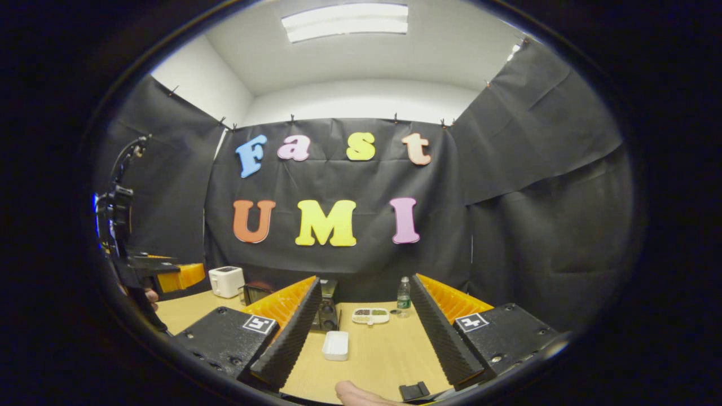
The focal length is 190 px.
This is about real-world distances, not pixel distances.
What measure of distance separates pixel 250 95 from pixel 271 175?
7.174ft

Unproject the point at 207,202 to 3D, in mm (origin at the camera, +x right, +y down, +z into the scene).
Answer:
(-1146, -34, 969)

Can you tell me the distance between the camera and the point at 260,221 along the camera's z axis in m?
1.019

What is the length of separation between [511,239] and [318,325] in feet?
3.081

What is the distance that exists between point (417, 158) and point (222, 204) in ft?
4.701

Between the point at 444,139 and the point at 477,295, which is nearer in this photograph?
the point at 477,295

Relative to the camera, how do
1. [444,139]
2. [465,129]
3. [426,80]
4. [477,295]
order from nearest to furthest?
[477,295] < [465,129] < [444,139] < [426,80]

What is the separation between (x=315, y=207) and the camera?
3.593 feet

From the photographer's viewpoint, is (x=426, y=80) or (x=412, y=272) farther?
(x=426, y=80)

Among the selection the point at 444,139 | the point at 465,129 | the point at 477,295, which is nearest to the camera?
the point at 477,295

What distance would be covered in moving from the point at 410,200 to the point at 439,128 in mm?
799

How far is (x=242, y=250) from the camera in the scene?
0.953 m

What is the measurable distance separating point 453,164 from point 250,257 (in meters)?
1.568

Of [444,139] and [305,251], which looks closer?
[305,251]

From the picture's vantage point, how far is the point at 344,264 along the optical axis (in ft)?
3.264

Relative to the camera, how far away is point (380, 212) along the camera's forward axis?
1.100 metres

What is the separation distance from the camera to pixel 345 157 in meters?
1.200

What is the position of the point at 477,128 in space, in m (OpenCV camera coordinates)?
(0.745, -0.576, 0.901)

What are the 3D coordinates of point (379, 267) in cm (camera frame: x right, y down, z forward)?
(9.5, 39.4, 99.4)

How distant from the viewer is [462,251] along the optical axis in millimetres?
1020

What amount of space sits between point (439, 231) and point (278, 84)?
117.32 inches

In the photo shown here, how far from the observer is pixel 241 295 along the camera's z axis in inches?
22.54

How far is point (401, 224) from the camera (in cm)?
106.6
